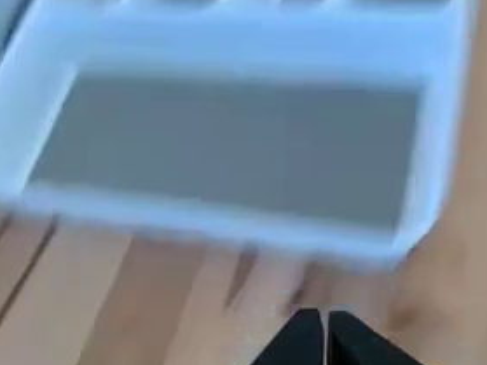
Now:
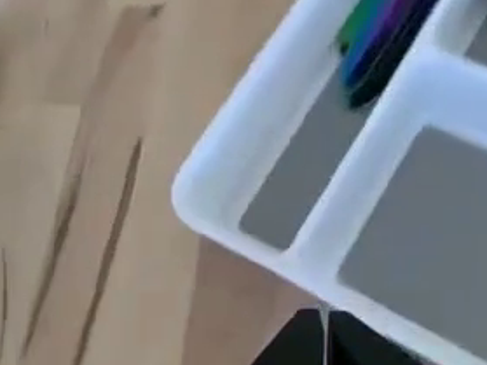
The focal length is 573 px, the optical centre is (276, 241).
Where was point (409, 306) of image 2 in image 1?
hidden
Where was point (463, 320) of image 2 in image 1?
hidden
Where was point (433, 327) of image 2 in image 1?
hidden
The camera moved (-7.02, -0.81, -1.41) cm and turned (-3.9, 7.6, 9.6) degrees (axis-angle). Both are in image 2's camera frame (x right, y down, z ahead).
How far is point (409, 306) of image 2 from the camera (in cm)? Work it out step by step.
In image 1: hidden, so can't triangulate
Depth by eye ≈ 26.2 cm
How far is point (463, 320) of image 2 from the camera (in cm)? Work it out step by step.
In image 1: hidden, so can't triangulate
Depth by eye ≈ 25.7 cm
